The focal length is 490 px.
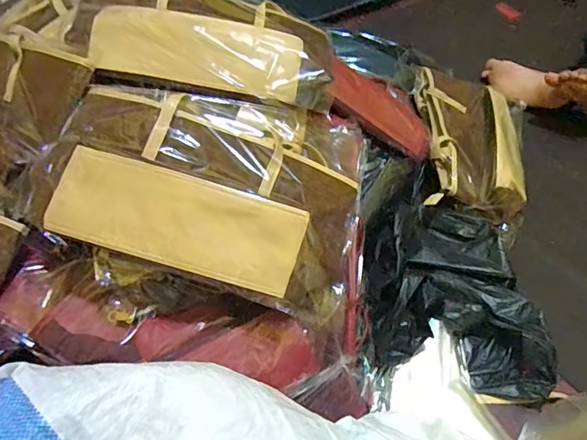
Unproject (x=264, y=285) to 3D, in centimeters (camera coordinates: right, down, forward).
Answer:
(-3.4, 7.8, 58.5)

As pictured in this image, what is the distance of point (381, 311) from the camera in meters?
0.715

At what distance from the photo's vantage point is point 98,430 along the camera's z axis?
455 mm

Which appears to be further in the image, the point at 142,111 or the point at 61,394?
the point at 142,111

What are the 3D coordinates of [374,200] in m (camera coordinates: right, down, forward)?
(0.145, -0.036, 0.862)

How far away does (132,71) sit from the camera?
2.324ft

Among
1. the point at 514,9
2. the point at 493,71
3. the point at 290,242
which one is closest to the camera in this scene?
the point at 290,242

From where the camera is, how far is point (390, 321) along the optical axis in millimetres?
706

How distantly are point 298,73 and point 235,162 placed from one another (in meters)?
0.181

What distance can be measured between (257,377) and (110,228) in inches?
9.83

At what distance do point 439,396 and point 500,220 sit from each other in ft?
1.192

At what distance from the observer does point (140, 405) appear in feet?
1.541

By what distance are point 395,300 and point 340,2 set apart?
1.033 m

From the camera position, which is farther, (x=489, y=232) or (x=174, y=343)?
(x=489, y=232)

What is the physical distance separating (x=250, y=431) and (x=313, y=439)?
6.9 centimetres

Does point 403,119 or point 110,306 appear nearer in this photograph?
point 110,306

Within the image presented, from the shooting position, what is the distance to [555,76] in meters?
0.988

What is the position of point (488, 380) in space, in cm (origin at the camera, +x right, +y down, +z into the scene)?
(28.7, 23.8, 70.0)

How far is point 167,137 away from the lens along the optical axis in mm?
631

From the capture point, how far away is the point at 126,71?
2.312ft

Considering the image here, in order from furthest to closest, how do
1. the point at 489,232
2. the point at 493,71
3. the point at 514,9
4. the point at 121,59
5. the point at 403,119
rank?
1. the point at 514,9
2. the point at 493,71
3. the point at 403,119
4. the point at 489,232
5. the point at 121,59

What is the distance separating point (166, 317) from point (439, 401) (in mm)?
396

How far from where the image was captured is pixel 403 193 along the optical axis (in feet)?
2.969
